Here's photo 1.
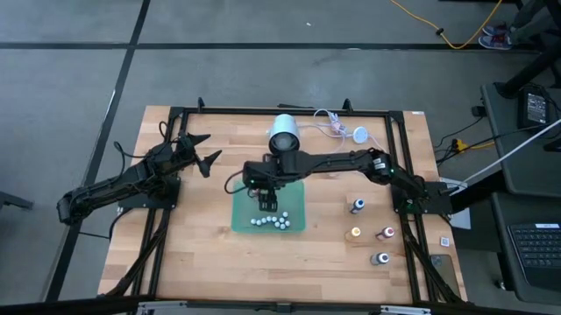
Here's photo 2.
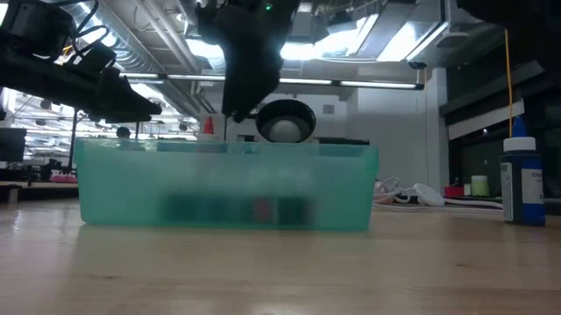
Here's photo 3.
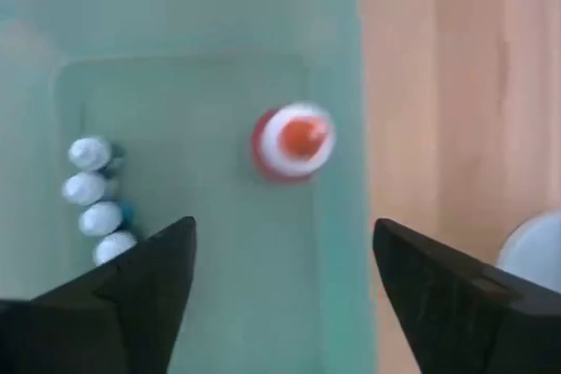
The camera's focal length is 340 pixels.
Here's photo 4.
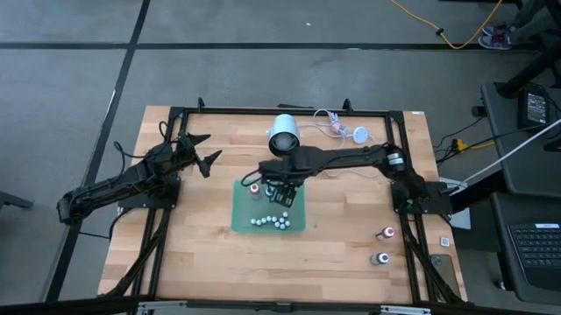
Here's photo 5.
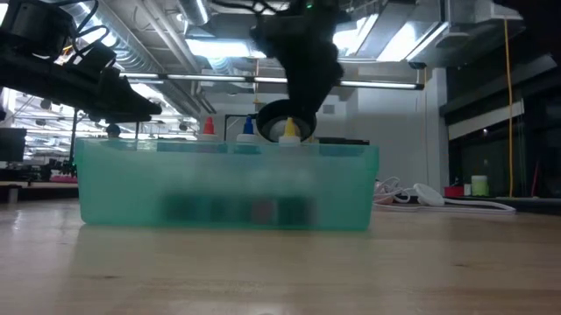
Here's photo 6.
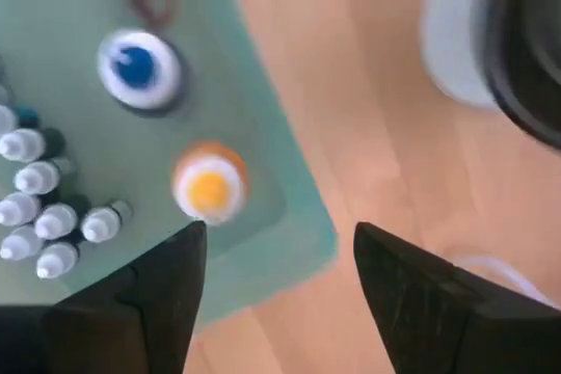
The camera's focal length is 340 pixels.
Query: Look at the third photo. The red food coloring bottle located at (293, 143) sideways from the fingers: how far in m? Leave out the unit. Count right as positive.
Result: 0.005
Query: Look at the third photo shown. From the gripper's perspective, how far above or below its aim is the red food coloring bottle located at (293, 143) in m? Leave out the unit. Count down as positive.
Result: -0.027
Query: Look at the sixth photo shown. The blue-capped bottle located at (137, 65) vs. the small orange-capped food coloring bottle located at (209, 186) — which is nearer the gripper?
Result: small orange-capped food coloring bottle
